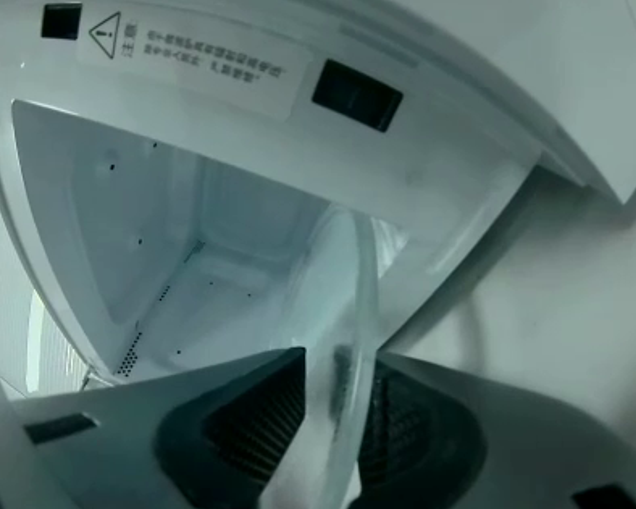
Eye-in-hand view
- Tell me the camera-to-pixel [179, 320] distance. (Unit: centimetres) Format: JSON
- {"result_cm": 28}
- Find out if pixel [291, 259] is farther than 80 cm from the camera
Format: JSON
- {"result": false}
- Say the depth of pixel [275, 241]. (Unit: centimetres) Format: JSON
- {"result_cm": 32}
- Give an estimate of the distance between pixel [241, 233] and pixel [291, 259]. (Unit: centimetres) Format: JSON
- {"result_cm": 8}
